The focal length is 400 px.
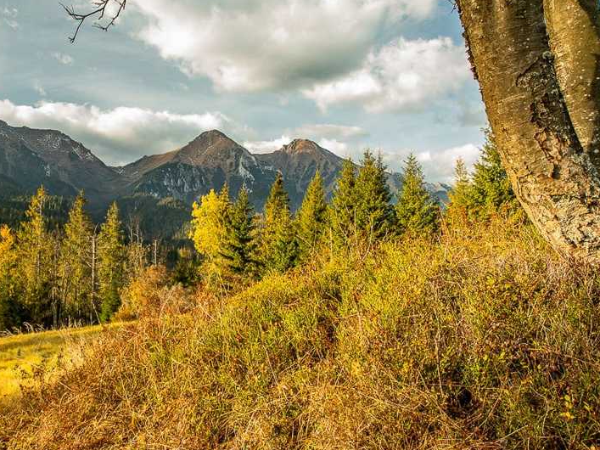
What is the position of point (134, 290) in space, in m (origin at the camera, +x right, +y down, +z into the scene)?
(-10.67, 4.24, 23.94)

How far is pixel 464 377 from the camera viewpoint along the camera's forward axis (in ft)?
8.85

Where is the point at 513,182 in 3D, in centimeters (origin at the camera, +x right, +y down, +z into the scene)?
(147, -29, 330)

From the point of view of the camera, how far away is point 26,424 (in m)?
3.86

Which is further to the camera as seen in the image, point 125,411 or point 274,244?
point 274,244

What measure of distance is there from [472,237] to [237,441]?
3390 mm

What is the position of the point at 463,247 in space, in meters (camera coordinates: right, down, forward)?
(1.48, 0.24, 4.26)

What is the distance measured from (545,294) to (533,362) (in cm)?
59

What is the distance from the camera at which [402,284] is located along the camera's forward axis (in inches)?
146

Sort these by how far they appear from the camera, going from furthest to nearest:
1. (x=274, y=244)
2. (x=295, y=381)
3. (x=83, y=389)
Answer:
1. (x=274, y=244)
2. (x=83, y=389)
3. (x=295, y=381)

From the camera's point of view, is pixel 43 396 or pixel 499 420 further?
pixel 43 396

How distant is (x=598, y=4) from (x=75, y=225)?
46.0 metres

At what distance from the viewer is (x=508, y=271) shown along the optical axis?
3.42 metres

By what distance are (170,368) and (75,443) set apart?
3.47ft

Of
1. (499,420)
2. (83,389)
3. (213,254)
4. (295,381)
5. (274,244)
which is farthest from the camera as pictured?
(213,254)

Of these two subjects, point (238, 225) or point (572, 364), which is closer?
point (572, 364)

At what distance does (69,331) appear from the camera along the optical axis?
5.18m

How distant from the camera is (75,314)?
3524cm

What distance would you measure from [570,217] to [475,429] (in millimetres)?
1614

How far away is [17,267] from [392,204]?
37.6m

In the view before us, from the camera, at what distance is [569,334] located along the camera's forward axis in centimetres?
281

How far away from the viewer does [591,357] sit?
2.69 meters

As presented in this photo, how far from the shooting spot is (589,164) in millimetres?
3191
